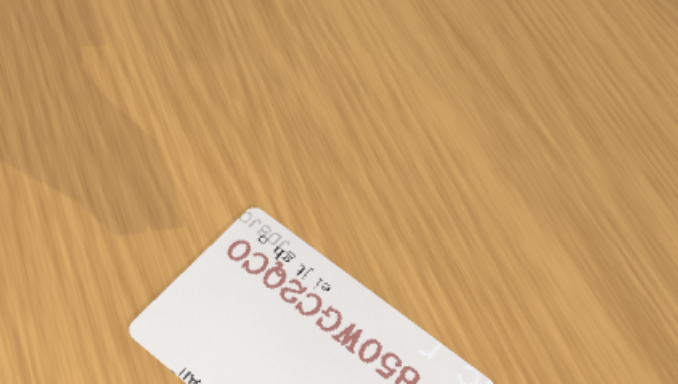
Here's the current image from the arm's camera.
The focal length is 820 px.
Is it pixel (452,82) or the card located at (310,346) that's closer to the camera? card located at (310,346)
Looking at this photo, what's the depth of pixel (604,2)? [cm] 32.1
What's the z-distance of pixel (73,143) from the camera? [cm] 24.4
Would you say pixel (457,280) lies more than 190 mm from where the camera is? Yes
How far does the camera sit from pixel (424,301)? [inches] 9.2
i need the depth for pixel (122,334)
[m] 0.213
